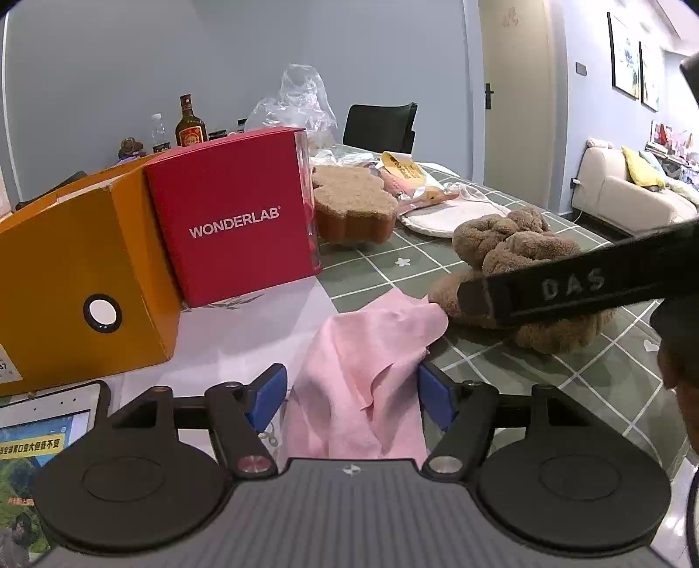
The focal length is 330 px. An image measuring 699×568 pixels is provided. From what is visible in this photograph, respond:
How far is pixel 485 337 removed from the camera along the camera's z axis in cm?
18.6

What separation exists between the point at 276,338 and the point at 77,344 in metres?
0.136

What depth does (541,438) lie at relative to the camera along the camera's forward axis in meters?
0.061

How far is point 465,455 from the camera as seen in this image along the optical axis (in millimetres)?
62

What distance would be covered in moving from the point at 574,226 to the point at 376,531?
1.324 ft

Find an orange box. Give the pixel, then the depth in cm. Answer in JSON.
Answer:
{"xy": [74, 270], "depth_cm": 13.3}

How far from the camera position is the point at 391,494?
5.2 centimetres

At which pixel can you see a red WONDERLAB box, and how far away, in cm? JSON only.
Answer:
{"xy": [236, 214], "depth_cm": 21.7}

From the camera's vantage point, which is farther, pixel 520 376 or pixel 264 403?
pixel 520 376

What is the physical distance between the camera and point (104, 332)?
156mm

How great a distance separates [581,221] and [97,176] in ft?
9.716

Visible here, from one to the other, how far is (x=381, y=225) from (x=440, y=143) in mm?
1353

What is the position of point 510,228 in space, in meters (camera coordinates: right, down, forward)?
(0.105, -0.042, 0.194)

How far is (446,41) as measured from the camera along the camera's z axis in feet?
3.702

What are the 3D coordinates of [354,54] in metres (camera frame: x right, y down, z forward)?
(0.013, -0.931, 1.035)

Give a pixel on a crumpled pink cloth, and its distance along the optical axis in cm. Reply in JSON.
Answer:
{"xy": [371, 354], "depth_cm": 14.8}

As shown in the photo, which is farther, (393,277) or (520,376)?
(393,277)

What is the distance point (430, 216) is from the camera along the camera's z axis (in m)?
0.338

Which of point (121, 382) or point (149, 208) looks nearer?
point (121, 382)

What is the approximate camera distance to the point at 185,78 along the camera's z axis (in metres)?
0.844
